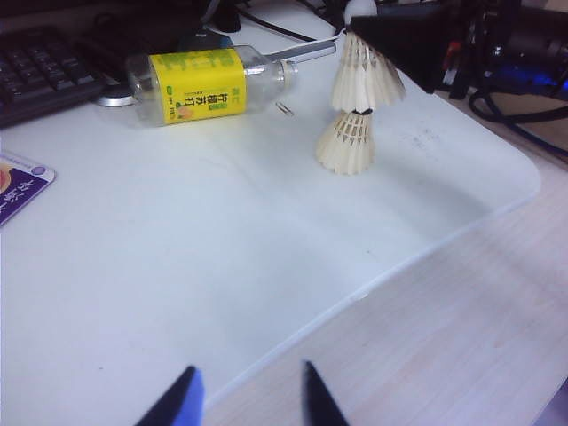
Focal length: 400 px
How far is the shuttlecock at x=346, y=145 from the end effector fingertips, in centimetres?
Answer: About 31.0 cm.
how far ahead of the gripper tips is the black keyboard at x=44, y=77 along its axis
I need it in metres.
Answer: 0.335 m.
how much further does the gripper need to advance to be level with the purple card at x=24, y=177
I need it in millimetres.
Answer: 241 mm along the approach axis.
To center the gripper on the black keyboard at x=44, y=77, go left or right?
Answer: For the black keyboard at x=44, y=77, it's left.
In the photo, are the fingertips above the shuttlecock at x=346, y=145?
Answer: No.
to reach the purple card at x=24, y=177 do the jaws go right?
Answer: no
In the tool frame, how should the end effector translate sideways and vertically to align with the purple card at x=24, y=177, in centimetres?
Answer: Shift 21.4 cm left and 5.7 cm down.
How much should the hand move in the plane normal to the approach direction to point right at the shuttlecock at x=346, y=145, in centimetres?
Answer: You'd move 5.8 cm right and 4.9 cm down.
